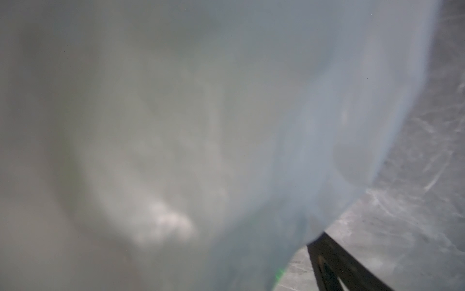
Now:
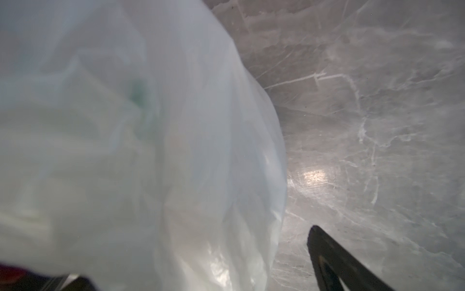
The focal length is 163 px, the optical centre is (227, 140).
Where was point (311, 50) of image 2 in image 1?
out of view
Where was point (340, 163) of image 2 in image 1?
[411, 123]
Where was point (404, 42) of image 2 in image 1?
out of view
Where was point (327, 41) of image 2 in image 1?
out of view
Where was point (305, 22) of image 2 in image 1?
out of view
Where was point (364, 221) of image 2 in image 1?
[402, 212]
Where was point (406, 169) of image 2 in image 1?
out of view
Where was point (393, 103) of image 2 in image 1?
out of view
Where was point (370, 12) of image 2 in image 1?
out of view
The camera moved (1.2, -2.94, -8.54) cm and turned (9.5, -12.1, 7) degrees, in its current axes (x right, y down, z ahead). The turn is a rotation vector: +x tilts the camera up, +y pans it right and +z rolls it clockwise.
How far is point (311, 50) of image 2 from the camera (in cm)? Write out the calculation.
In image 1: out of view, so can't triangulate
Depth ≈ 13.9 cm
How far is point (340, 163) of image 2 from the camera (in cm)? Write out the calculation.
In image 1: (411, 123)
Lens distortion: small
With the camera's turn undone = (411, 123) rotated by (-9.5, 12.1, -7) degrees = (507, 117)
Disparity in x = 507 - 340 = 167 px
Pixels from centre = 507 - 227 = 280 px
Depth = (focal length * move right - pixels from centre * move ahead) / disparity = (163 * 1.2 - 280 * (-8.54)) / 167 = (195.6 - (-2391.2)) / 167 = 2586.8 / 167 = 15.5 cm
